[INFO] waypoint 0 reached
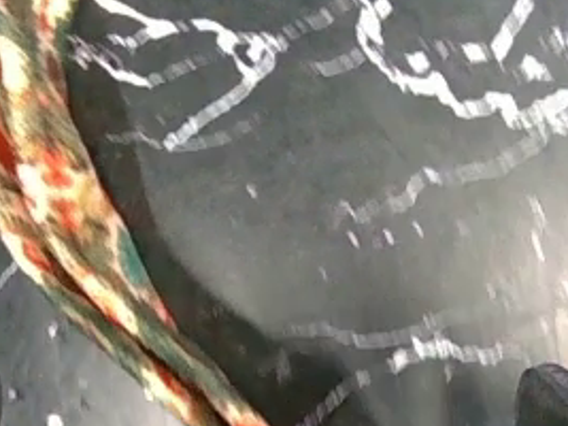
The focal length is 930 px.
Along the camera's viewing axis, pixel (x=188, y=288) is 244 mm out.
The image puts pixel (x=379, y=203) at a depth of 238 mm.
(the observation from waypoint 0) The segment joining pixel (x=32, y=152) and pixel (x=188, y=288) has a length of 55 mm.
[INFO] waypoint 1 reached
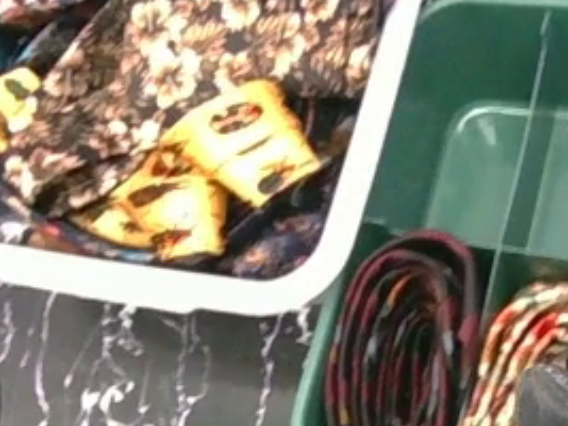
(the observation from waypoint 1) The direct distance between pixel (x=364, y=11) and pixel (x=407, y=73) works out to 37 mm.
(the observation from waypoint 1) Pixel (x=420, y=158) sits 465 mm from the camera.
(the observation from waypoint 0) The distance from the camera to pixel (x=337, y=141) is 242 mm.
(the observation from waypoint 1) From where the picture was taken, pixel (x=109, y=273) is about 404 mm away.
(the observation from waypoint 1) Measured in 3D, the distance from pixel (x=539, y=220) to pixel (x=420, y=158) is 67 mm.
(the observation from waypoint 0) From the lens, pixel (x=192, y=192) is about 248 mm away.
